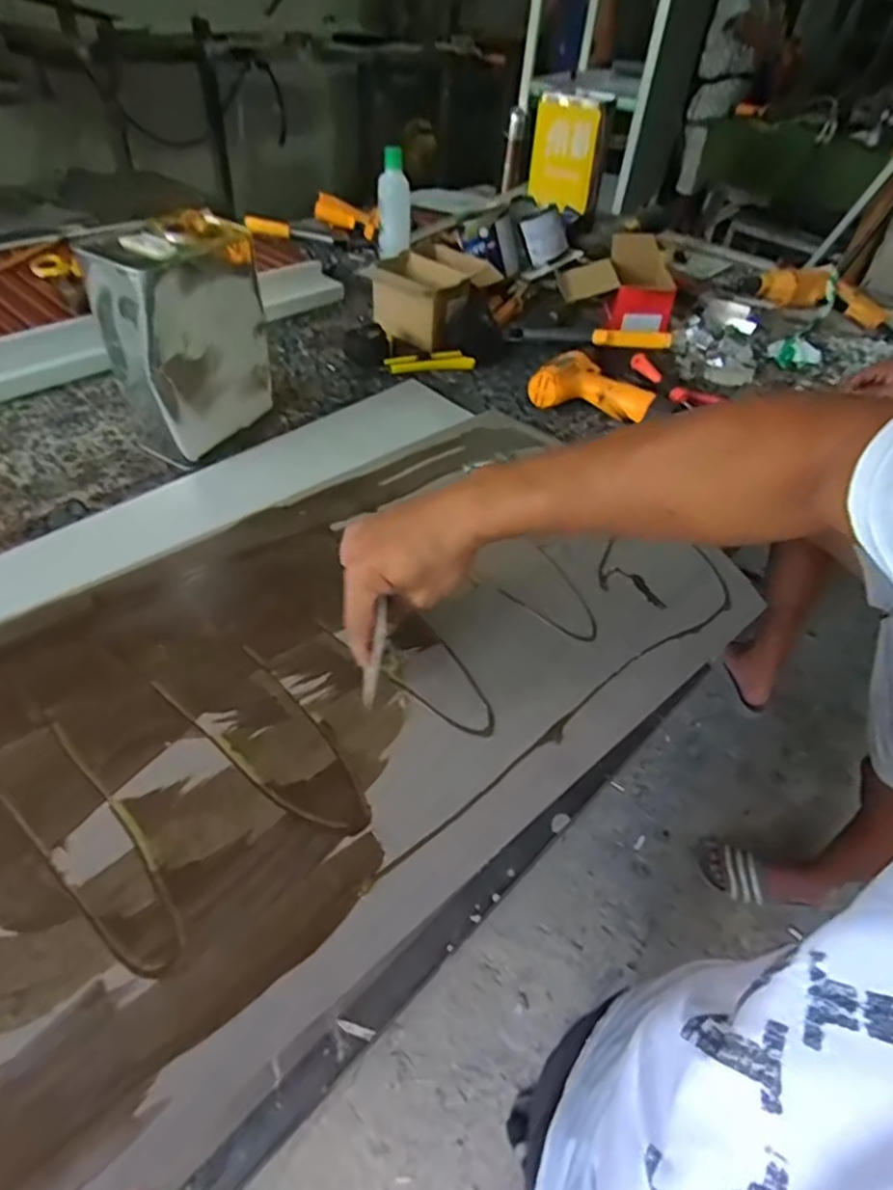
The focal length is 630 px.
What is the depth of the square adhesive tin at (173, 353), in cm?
72.5
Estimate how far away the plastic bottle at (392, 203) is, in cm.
110.3
